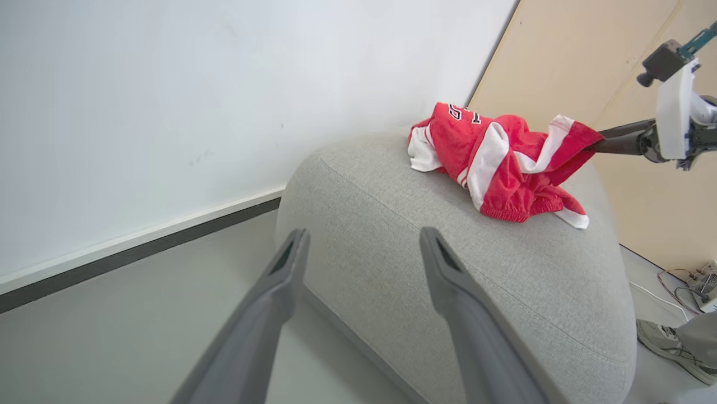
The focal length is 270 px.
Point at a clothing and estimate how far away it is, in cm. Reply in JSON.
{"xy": [508, 161], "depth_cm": 34.7}
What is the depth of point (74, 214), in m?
0.417
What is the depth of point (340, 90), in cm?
73.0
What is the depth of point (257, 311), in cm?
7.0
